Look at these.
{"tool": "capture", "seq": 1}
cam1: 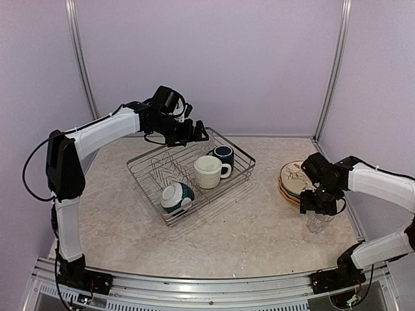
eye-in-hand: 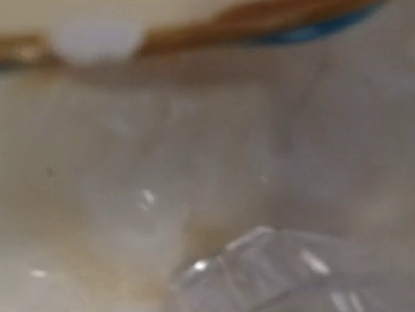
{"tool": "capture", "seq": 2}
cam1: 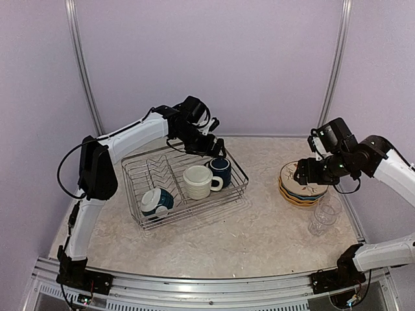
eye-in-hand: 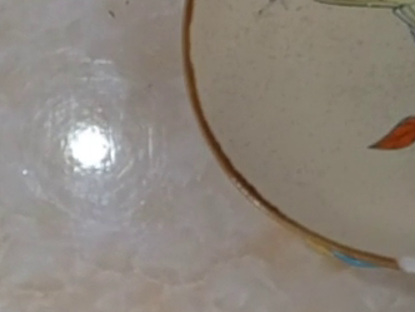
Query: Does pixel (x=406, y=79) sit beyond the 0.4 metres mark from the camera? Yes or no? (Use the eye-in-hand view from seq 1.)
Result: No.
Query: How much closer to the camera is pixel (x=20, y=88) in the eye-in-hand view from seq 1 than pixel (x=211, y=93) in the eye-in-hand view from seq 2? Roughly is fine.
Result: 0.10 metres.
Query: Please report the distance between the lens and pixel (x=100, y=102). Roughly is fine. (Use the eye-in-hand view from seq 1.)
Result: 0.15 metres.
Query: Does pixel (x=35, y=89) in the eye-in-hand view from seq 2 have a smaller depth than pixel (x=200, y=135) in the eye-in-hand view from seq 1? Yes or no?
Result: No.
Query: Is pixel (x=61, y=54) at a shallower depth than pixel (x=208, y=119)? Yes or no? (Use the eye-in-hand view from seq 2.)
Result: No.
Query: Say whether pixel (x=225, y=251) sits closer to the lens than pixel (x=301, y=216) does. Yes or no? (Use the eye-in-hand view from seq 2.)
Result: No.
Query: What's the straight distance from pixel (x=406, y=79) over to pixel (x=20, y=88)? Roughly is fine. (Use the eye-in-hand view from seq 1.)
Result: 0.09 metres.
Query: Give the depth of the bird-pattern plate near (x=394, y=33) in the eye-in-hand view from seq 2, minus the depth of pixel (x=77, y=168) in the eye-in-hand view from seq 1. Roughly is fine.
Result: 0.10 metres.
